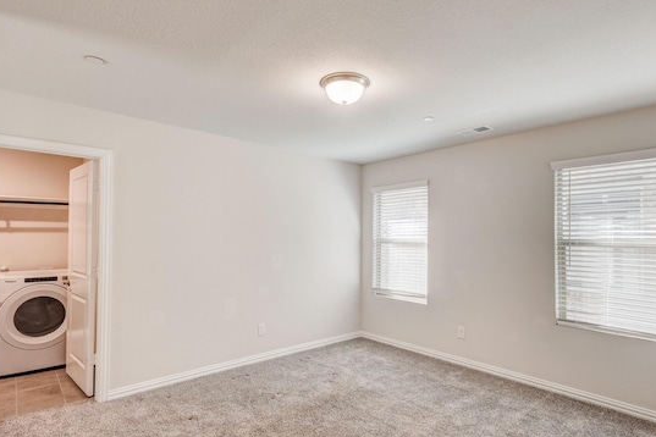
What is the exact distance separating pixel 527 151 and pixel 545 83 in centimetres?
119

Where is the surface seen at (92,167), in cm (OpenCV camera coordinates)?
(-196, -42, 325)

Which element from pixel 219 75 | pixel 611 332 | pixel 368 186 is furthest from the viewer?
pixel 368 186

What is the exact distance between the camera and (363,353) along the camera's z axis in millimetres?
4402

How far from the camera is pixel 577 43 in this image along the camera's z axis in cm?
202

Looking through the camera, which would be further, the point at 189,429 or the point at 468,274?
the point at 468,274

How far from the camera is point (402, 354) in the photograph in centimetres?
436

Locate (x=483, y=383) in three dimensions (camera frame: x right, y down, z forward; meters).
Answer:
(1.45, 1.55, 3.48)

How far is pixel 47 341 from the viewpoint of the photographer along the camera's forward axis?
12.8 feet

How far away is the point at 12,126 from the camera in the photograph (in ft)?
9.28

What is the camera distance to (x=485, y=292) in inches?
152

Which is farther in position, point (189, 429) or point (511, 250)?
point (511, 250)

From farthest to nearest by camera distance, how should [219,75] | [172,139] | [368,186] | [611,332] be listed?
[368,186] > [172,139] > [611,332] > [219,75]

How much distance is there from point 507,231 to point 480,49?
6.98 ft

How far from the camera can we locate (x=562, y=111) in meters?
3.06

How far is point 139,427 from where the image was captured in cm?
267

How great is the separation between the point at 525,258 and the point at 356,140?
203cm

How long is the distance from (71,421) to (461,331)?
354 cm

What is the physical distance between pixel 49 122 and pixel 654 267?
4.70 meters

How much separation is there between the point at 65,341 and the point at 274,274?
2.24 meters

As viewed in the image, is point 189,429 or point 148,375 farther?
point 148,375

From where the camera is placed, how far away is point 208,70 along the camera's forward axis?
7.98 feet

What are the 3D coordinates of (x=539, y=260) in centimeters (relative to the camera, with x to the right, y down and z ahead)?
(194, 39, 346)
